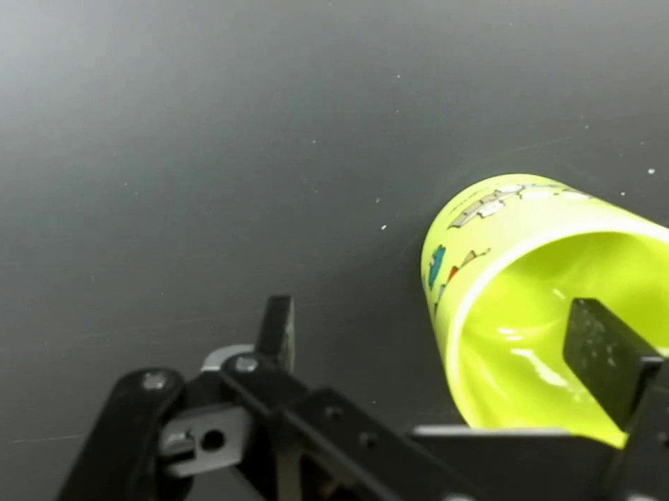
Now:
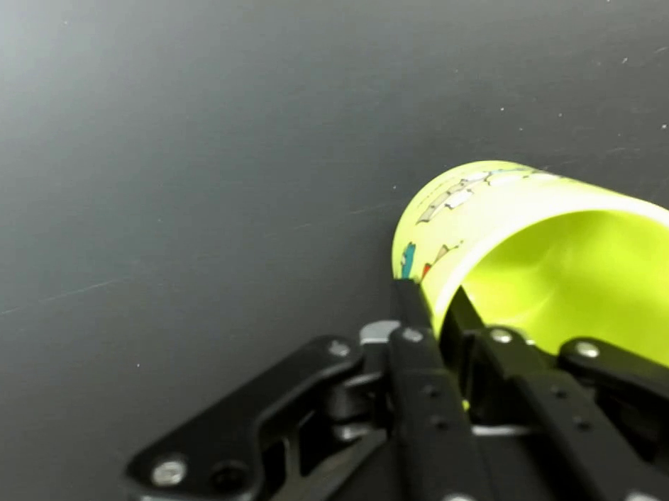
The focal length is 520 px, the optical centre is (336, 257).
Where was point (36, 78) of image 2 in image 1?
[37, 247]
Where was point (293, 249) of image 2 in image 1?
hidden
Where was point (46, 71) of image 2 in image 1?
[48, 243]
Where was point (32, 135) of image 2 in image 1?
[24, 296]
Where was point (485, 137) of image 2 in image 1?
hidden
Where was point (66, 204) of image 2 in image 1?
[47, 361]
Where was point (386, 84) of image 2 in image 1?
[379, 311]
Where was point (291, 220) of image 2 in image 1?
hidden
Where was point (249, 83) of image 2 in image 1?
[245, 287]
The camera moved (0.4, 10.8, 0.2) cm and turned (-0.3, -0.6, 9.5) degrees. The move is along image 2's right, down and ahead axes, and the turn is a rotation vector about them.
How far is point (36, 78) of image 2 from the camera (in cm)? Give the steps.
Match in image 1: (37, 247)
Lens distortion: small
With the camera's turn undone = (37, 247) rotated by (0.3, 0.6, -9.5) degrees = (46, 293)
Parallax in y = 293 − 78 = 215 px
Pixels from centre = 293 − 257 = 36 px
Depth = (focal length × move down − pixels from centre × move ahead) ÷ parallax = (520 × 10.8 − 36 × 0.2) ÷ 215 = (5616 − 7.2) ÷ 215 = 5608.8 ÷ 215 = 26.1 cm
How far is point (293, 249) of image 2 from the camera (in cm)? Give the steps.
Match in image 1: hidden, so can't triangulate
Estimated depth ≈ 28.5 cm
